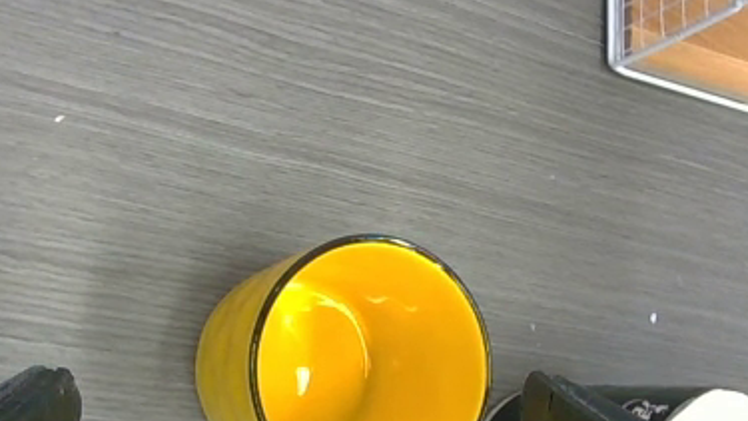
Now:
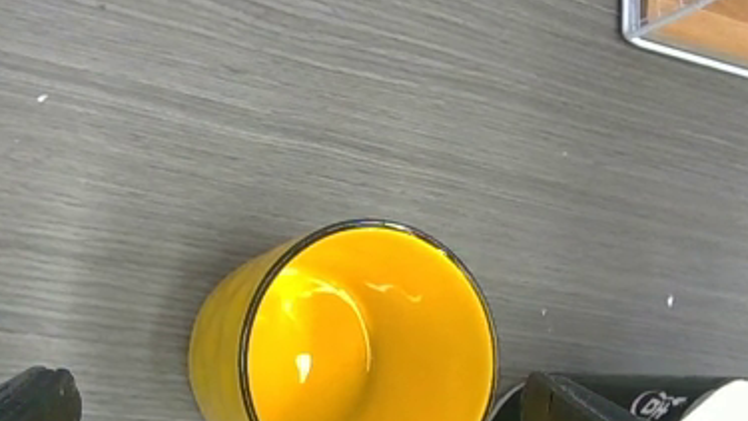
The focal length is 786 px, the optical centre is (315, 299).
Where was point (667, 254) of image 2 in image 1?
[650, 273]
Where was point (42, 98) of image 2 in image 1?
[59, 119]
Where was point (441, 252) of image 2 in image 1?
[438, 266]
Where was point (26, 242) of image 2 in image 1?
[43, 255]
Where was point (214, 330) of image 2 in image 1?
[223, 339]
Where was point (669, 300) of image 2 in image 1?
[652, 316]
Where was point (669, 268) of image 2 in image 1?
[652, 286]
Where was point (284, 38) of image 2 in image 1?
[287, 65]
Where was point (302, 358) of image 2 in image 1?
[301, 370]
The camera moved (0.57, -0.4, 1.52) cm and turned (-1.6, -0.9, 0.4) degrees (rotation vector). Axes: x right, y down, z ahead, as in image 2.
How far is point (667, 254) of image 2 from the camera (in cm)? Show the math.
Same point in image 1: (650, 273)
Lens distortion: small
With the camera's turn undone = (650, 273) rotated by (1.6, 0.9, -0.4) degrees = (665, 248)
Parallax in y = 248 - 254 = -6 px, too small to triangulate
Estimated depth: about 40.0 cm
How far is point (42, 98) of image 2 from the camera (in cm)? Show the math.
Same point in image 1: (59, 119)
Lens distortion: small
With the camera's turn undone = (59, 119) rotated by (1.6, 0.9, -0.4) degrees = (70, 98)
Parallax in x = 70 - 42 = 28 px
Pixels from centre = 70 - 315 = -245 px
Depth = (focal length * move right - pixels from centre * move ahead) / parallax = (786 * 0.57 - (-245) * 1.52) / 28 = (448.02 - (-372.4)) / 28 = 820.42 / 28 = 29.3 cm
